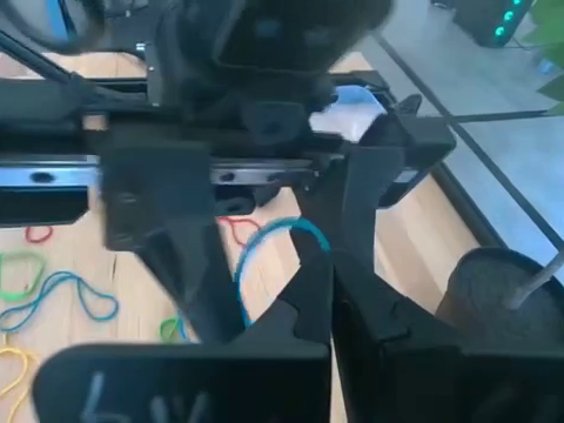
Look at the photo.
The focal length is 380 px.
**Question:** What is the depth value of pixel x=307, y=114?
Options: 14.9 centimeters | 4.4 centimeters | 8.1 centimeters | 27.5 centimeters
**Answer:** 14.9 centimeters

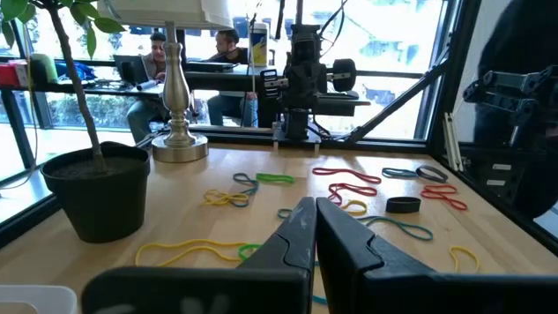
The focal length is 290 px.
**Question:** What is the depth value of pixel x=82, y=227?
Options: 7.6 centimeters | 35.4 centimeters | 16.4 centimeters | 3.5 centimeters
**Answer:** 35.4 centimeters

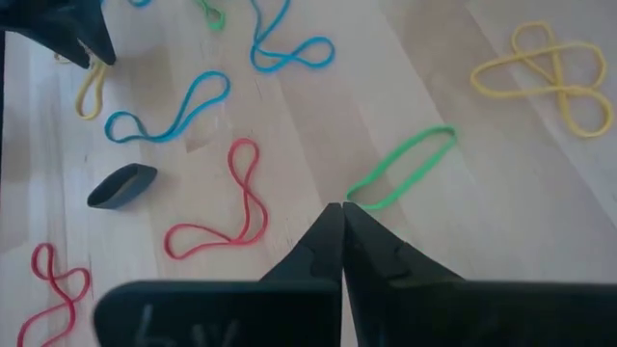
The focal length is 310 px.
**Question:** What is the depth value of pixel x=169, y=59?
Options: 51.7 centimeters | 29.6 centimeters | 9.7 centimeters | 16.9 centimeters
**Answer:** 29.6 centimeters

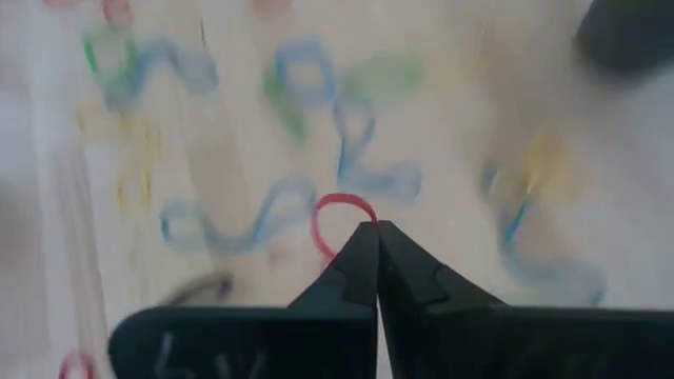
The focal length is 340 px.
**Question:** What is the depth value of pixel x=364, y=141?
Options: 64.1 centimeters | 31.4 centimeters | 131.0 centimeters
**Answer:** 31.4 centimeters

